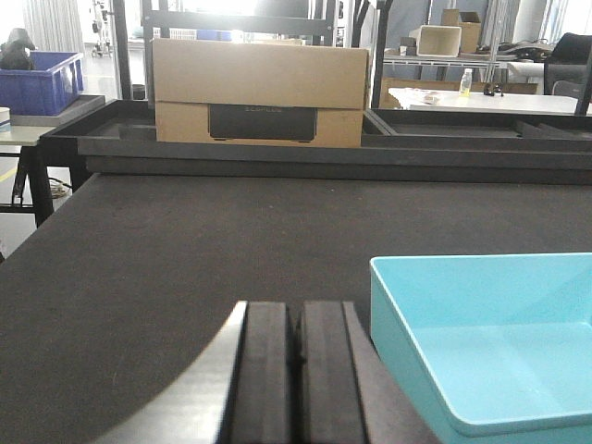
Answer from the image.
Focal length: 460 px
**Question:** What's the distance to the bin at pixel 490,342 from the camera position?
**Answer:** approx. 54.8 cm

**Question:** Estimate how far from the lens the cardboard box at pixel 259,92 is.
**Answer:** approx. 99.5 cm

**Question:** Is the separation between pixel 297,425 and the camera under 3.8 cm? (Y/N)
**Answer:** N

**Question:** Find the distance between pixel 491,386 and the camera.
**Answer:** approx. 48.7 cm

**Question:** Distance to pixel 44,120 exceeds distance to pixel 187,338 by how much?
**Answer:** approx. 94.5 cm

